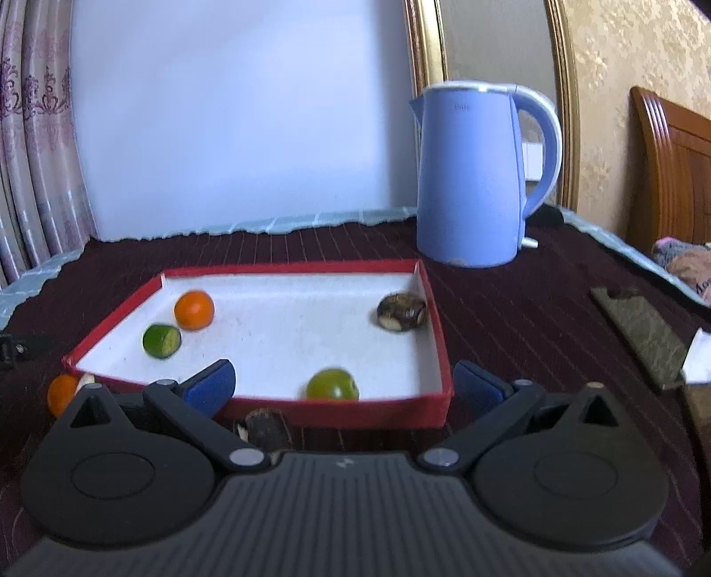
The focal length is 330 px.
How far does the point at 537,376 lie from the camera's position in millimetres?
217

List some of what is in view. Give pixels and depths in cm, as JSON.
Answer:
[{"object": "blue kettle", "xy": [471, 177], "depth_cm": 37.2}, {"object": "round green fruit", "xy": [332, 385], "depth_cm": 20.0}, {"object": "shallow red tray", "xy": [438, 350], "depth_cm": 22.6}]

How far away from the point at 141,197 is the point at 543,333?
46.64 inches

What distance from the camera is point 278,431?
17.3 centimetres

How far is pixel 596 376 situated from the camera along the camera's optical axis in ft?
0.660

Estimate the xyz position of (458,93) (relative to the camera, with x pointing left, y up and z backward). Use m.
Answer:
(-0.138, 0.225, -0.334)

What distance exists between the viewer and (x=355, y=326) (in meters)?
0.306

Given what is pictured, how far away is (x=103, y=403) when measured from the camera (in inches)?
2.54

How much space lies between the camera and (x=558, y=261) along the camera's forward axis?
0.386m

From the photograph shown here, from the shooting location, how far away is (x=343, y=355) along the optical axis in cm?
26.9

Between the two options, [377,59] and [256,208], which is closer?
[377,59]

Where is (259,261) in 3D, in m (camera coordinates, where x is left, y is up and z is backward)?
(0.123, 0.030, -0.475)

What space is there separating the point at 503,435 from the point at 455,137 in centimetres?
37.9

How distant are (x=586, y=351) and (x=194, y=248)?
602 mm

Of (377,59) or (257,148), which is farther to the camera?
(257,148)

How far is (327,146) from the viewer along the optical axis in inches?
33.00

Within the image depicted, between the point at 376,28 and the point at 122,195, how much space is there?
3.272ft

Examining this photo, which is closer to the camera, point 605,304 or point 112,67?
point 605,304
